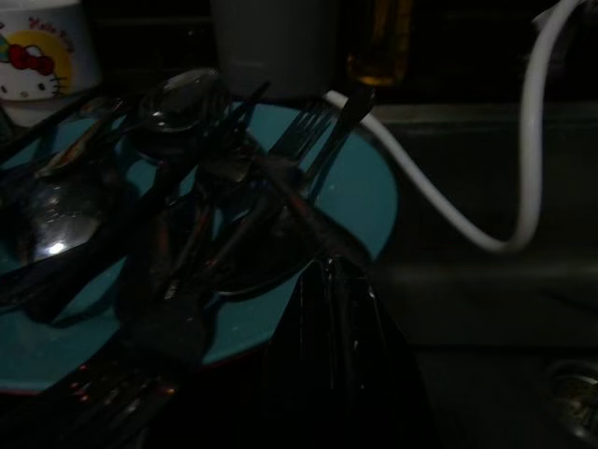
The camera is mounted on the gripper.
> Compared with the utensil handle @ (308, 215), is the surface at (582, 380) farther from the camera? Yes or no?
Yes
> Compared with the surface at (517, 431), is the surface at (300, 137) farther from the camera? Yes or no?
No
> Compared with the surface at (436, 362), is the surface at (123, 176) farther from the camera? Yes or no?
No
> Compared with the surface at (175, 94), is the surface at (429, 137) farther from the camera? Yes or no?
Yes
